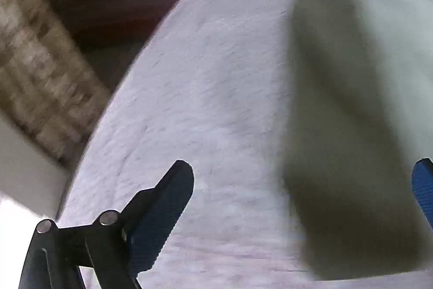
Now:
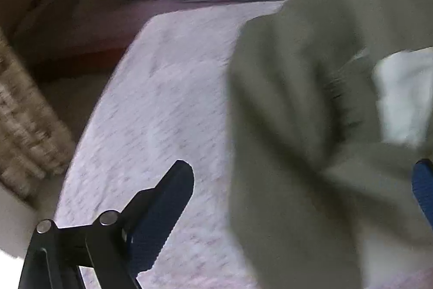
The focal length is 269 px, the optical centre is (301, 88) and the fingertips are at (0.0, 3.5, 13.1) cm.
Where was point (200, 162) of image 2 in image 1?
[246, 114]
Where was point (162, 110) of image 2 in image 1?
[208, 61]
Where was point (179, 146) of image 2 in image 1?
[224, 96]
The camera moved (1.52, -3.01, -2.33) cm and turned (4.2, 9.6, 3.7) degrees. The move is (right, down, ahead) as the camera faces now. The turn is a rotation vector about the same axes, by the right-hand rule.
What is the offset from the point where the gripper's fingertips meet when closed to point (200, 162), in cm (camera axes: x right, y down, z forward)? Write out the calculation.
Same point in image 1: (246, 114)
Lens distortion: too large to triangulate
Depth ≈ 25.5 cm
Right of the camera ≈ -10.4 cm
Down from the camera ≈ 7.6 cm
From the fingertips = (right, down, depth) - fingertips = (-10.4, 7.6, 25.5) - (0.0, 3.5, 13.1) = (-10.4, 4.1, 12.4) cm
Between the fingers? no
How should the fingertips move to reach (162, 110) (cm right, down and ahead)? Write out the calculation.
Same point in image 1: (208, 61)
Lens distortion: too large to triangulate
Depth ≈ 30.4 cm
Right of the camera ≈ -17.5 cm
Down from the camera ≈ 2.8 cm
From the fingertips = (right, down, depth) - fingertips = (-17.5, 2.8, 30.4) - (0.0, 3.5, 13.1) = (-17.5, -0.7, 17.3) cm
Between the fingers? no
